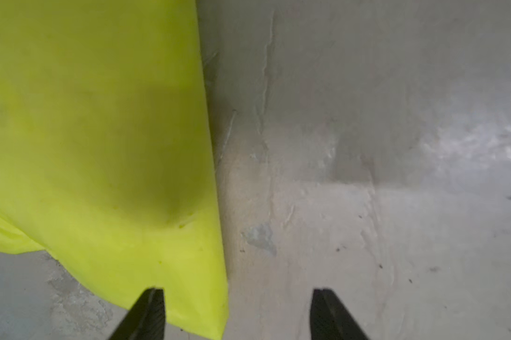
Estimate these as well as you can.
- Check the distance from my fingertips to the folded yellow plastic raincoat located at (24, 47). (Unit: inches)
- 4.1 in
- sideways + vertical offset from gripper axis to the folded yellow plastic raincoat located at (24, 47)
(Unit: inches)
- 2.8 in left / 2.5 in up
